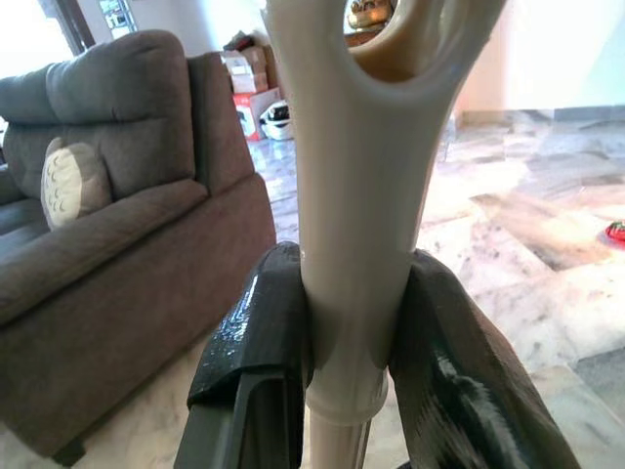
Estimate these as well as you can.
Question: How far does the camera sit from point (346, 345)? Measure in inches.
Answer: Around 3.1 inches

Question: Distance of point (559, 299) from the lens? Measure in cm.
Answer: Around 109.7 centimeters

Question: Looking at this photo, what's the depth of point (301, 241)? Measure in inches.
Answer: Around 2.8 inches

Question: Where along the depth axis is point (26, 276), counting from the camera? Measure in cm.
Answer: Around 81.9 centimeters

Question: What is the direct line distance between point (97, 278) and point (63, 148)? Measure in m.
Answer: Around 0.458 meters

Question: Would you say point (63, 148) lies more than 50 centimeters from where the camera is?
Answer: Yes

